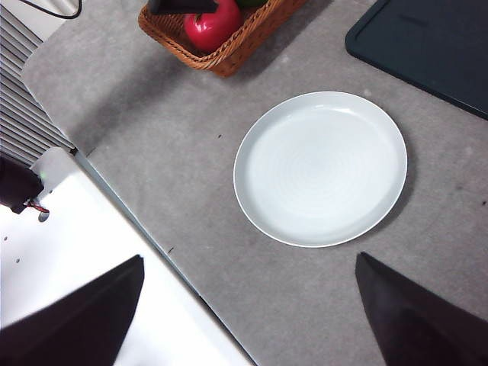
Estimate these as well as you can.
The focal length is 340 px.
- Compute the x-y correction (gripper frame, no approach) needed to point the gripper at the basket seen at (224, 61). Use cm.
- 3.4cm left, then 5.6cm up
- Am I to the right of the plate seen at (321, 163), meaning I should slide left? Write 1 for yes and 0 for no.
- 0
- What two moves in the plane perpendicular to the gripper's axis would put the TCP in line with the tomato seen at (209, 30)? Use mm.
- 56mm left, then 95mm up
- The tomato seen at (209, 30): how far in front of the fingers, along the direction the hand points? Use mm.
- 410mm
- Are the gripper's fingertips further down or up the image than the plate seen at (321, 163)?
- down
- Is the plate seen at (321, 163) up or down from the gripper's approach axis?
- down
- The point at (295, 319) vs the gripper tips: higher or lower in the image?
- lower
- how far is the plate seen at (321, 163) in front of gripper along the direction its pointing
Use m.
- 0.263m
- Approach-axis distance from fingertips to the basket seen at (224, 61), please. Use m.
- 0.375m
